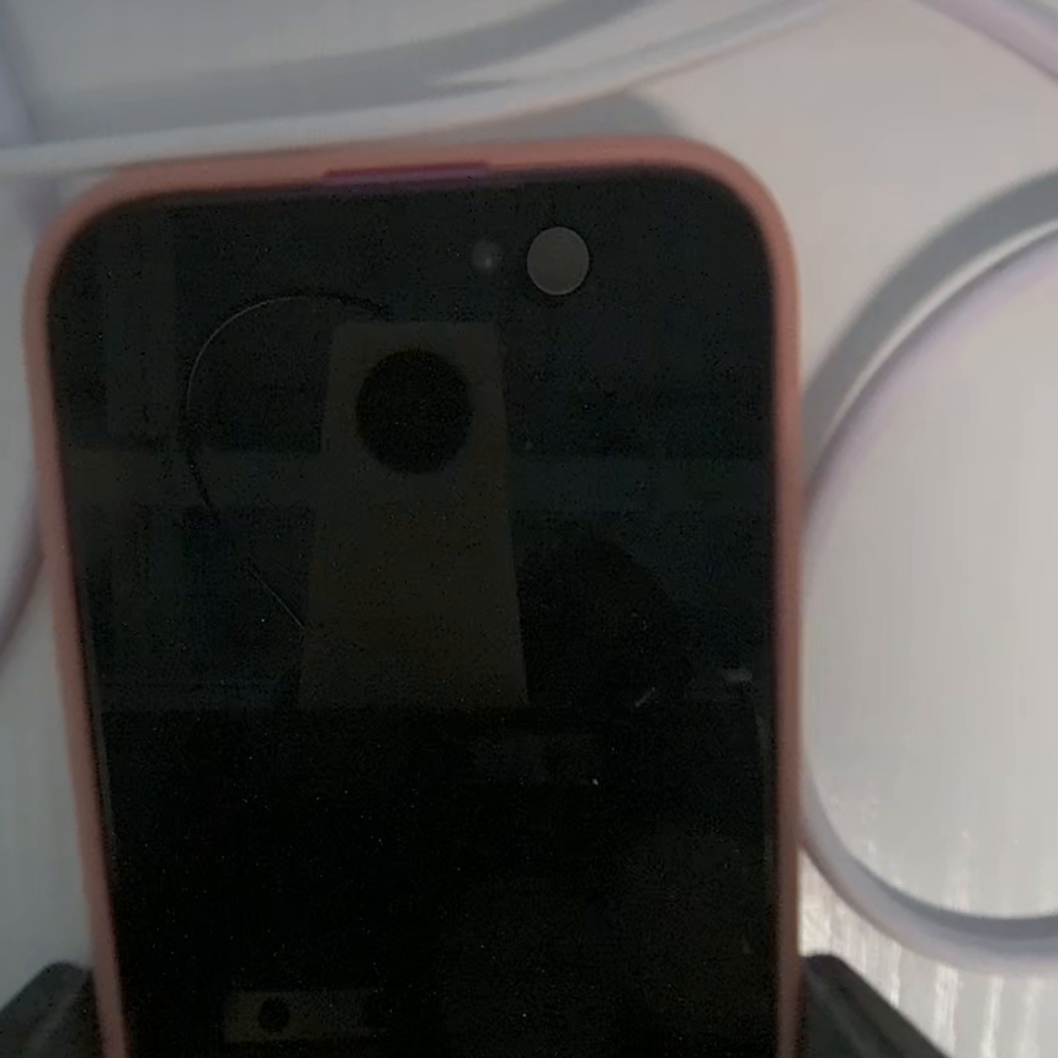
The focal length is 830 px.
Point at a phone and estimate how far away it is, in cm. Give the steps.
Pixel: (425, 609)
Edges: (63, 681), (796, 661)
Apparent size = √((796 − 63)² + (681 − 661)²) = 733 px
Physical size ≈ 6.9 cm
Distance from the camera = focal length × physical size ÷ apparent size = 830 × 6.9 ÷ 733 = 7.8 cm
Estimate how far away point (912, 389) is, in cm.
8.8
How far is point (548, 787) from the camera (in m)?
0.079
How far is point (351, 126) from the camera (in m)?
0.083
